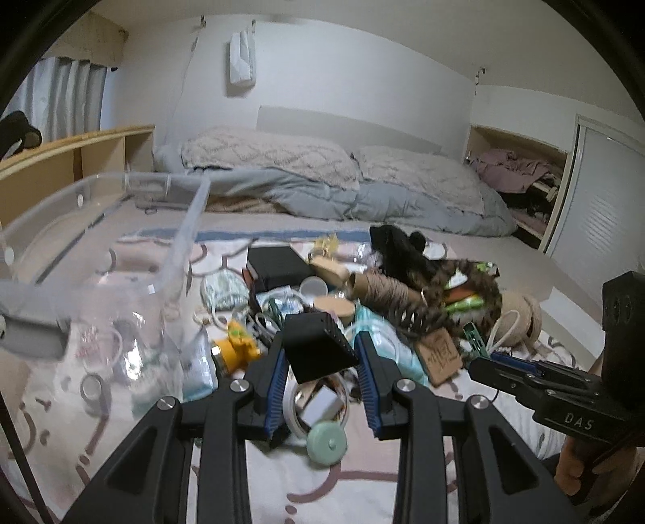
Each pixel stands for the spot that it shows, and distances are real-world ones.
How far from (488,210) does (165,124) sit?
1.704 meters

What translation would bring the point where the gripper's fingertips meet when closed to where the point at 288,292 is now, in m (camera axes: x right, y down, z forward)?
(-0.051, -0.008, 0.264)

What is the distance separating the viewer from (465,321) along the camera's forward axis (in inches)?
14.08

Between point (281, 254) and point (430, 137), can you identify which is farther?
point (430, 137)

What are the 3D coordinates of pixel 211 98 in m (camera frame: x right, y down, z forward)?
(-0.539, -0.877, 0.904)

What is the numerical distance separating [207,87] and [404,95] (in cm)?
108.3

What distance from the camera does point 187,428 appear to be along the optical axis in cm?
6.2

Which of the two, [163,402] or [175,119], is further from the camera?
[175,119]

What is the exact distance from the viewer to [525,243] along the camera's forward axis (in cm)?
103.7

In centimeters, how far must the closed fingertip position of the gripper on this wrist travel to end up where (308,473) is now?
17.8

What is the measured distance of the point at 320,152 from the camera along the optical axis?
0.869 m

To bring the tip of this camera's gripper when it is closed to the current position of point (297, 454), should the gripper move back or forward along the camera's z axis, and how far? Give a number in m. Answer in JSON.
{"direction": "forward", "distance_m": 0.083}

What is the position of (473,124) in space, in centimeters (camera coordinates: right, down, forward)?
(106.6, -105.5, 123.2)

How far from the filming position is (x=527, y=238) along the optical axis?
105.6cm

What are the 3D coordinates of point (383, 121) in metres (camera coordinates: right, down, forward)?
(0.361, -0.883, 1.183)

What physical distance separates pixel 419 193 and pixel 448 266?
0.688 metres

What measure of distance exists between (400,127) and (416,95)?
0.255 m

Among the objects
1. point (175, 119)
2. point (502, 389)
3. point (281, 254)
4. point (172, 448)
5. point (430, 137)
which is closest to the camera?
point (172, 448)

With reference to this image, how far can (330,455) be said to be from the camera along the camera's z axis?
205mm

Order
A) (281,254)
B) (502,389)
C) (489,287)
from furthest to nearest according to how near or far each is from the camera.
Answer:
(281,254)
(489,287)
(502,389)

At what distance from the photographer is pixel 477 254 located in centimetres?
80.4

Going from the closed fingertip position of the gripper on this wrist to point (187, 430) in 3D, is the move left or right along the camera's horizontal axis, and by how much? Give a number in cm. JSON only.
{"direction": "left", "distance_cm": 4.4}

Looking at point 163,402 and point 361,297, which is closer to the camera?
point 163,402

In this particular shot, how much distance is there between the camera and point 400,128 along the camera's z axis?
4.022 feet

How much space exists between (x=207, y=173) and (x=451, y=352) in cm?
84.2

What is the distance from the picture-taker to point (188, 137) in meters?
0.982

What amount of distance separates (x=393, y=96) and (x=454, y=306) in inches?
51.07
